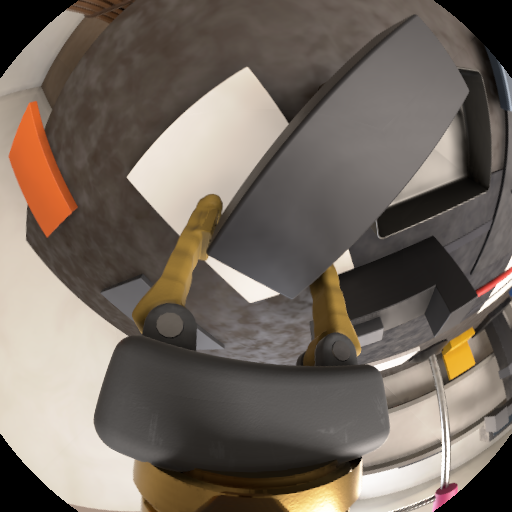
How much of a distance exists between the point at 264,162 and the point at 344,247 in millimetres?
53

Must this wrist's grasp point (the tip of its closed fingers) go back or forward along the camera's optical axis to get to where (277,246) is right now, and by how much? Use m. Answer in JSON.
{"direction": "back", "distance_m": 0.052}

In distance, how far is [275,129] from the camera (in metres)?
0.154

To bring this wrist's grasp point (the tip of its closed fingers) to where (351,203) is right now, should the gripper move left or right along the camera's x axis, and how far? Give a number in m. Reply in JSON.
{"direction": "right", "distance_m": 0.036}

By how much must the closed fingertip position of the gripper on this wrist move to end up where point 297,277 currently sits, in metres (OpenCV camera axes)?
(0.017, 0.032, -0.042)

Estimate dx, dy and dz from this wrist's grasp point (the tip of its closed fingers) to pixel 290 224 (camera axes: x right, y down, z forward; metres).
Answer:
(0.010, 0.008, -0.058)

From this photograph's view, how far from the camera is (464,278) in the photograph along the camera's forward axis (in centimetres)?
14.7

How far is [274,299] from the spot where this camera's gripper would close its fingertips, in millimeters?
249

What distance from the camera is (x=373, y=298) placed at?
8.95 inches

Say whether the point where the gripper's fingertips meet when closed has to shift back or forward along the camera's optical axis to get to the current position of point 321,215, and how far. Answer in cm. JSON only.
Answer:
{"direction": "back", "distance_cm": 6.0}

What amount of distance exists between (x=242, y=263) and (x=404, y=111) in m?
0.104

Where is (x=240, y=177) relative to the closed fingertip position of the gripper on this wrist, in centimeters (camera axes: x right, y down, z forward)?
(-2.1, -6.5, 5.9)

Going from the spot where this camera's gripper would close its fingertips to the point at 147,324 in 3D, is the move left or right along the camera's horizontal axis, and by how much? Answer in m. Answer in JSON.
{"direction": "left", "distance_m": 0.039}

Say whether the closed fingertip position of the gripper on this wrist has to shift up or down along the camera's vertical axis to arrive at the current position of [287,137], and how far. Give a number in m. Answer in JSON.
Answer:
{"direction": "up", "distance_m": 0.022}

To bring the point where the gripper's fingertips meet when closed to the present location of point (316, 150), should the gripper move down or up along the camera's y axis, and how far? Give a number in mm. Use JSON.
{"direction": "up", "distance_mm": 17}

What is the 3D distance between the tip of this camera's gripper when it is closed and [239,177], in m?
0.090

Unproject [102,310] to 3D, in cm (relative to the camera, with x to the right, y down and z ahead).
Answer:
(-54.7, 19.4, 49.2)

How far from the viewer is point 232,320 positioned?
0.421 meters

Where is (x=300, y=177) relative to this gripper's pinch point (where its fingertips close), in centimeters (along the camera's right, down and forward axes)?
(1.2, -0.8, -6.9)

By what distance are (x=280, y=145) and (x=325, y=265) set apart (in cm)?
5.9
